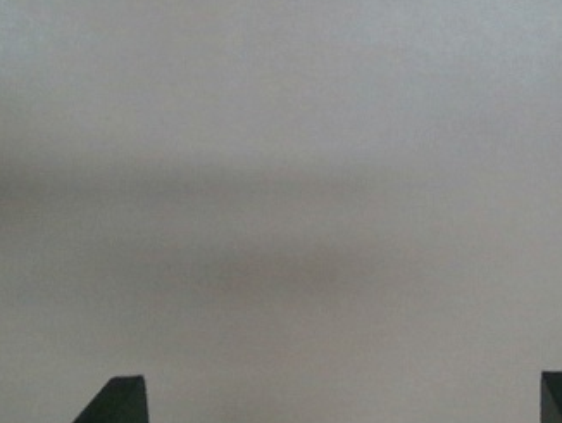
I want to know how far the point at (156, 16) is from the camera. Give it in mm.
Looking through the camera, the point at (156, 16) is about 644 mm away.
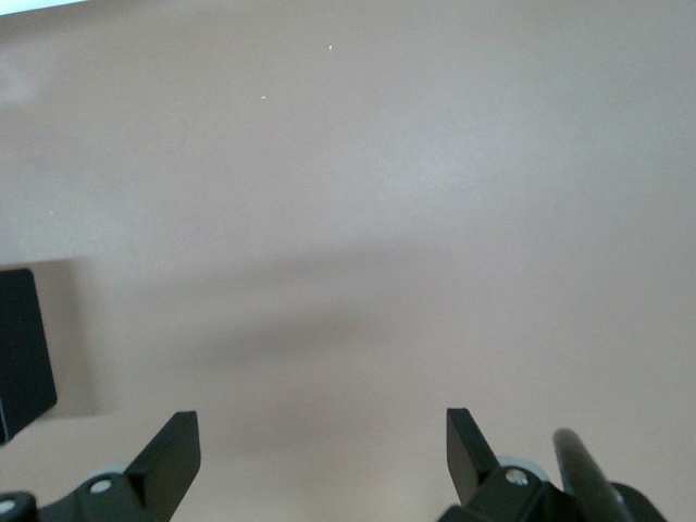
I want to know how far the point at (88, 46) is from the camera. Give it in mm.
Looking through the camera, the point at (88, 46) is about 603 mm away.
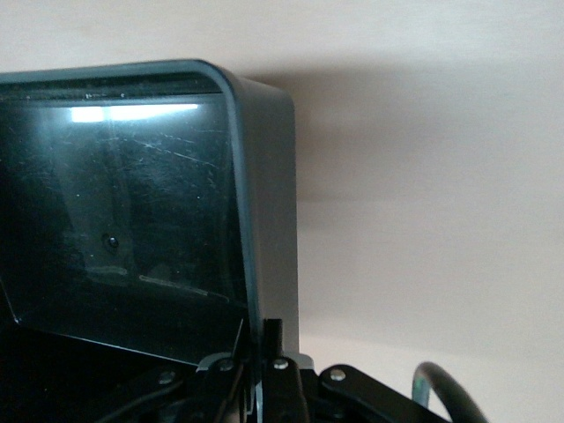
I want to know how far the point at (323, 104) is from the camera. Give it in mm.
Looking through the camera, the point at (323, 104) is about 276 mm away.
